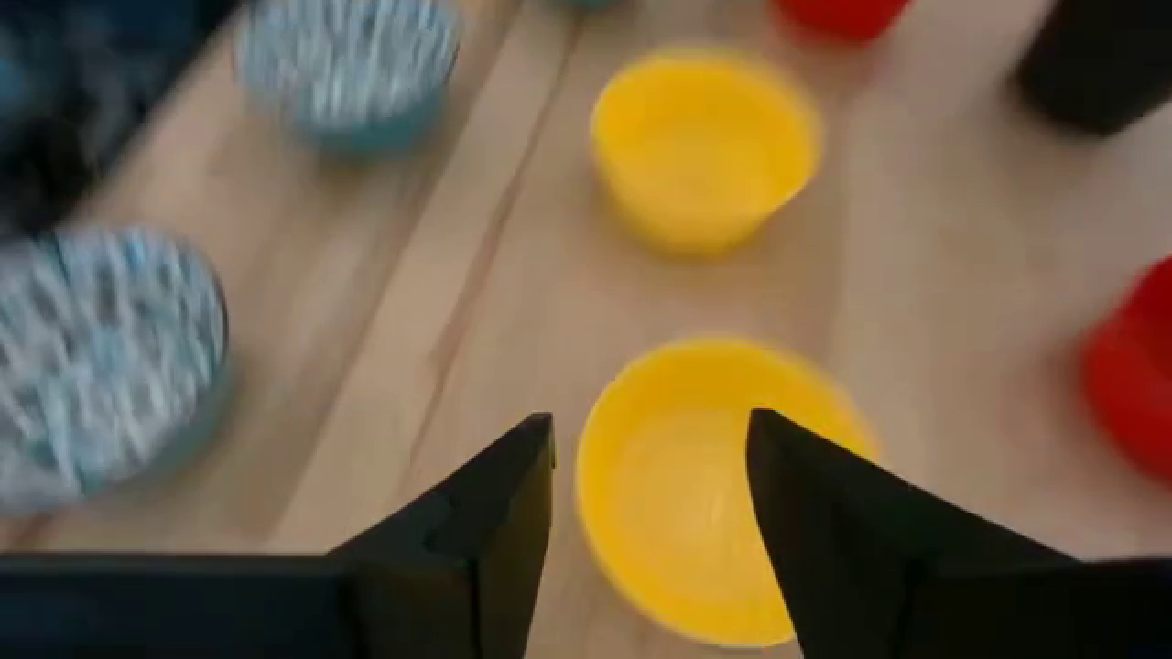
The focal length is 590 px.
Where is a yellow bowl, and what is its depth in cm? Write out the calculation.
Location: (665, 504)
Edge pixels: (651, 617), (768, 350)
Span in pixels = √((768 - 651)² + (617 - 350)²) = 292 px
Actual span ≈ 11.5 cm
Distance = focal length × actual span / span in pixels = 590 × 11.5 / 292 = 23.2 cm
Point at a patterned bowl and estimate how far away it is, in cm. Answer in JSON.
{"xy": [112, 295], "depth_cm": 25.3}
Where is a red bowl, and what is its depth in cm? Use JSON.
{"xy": [1128, 346], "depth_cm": 26.4}
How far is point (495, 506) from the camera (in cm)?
6.9
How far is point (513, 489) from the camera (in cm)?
7.4
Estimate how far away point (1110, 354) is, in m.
0.276
